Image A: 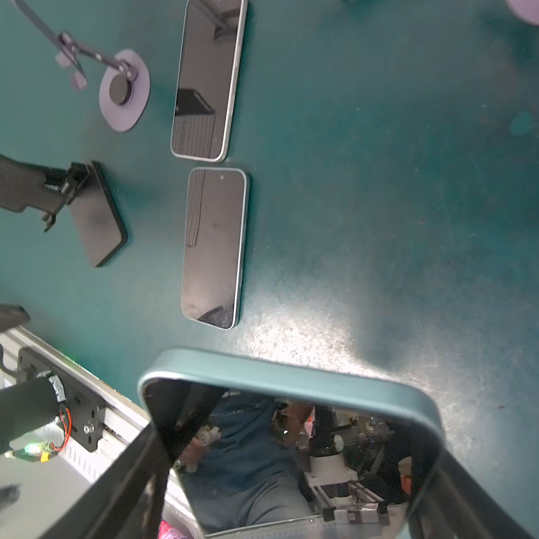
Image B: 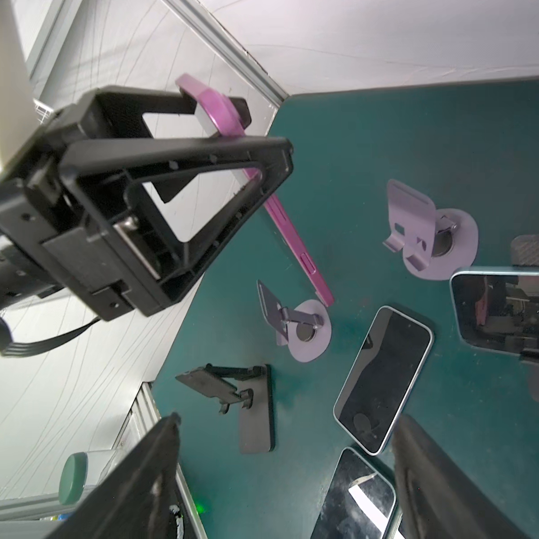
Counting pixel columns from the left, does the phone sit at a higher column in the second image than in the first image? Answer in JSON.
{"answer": "yes"}
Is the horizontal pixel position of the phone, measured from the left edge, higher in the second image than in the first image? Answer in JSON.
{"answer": "yes"}
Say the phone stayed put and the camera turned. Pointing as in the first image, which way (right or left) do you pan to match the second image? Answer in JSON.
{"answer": "left"}
